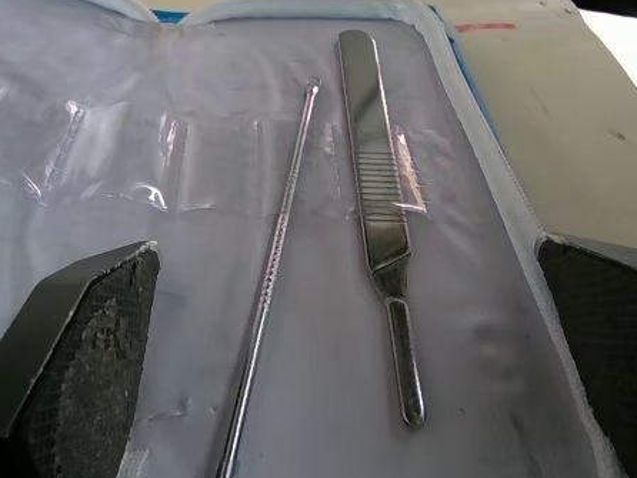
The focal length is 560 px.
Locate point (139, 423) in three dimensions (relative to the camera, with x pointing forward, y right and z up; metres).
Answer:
(0.083, -0.026, -0.027)

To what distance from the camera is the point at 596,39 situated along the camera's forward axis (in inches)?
7.18

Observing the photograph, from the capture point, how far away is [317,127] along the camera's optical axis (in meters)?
0.131

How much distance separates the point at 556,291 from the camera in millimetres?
97

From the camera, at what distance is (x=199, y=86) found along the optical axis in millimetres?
139

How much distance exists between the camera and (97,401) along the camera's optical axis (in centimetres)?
7.0

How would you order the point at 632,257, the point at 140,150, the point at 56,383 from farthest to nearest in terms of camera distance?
the point at 140,150 > the point at 632,257 > the point at 56,383

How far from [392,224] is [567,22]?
12.8 cm

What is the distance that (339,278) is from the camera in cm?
10.3

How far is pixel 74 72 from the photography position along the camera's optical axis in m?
0.138

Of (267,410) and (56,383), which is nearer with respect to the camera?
(56,383)

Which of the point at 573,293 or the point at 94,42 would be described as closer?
the point at 573,293

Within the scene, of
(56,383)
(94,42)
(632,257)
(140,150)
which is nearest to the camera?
(56,383)

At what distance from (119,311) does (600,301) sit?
0.069 m

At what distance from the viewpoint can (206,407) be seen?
0.283ft

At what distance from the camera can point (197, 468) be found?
8.0 centimetres

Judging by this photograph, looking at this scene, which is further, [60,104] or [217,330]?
[60,104]

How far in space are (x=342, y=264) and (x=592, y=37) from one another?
5.35 inches

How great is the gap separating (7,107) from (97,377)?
0.083 metres

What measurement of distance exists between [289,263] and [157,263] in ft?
0.078

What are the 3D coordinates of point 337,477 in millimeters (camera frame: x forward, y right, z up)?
(81, 3, -33)

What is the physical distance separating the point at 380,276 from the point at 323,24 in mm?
94

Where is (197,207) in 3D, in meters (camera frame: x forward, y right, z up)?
(0.112, -0.024, 0.006)
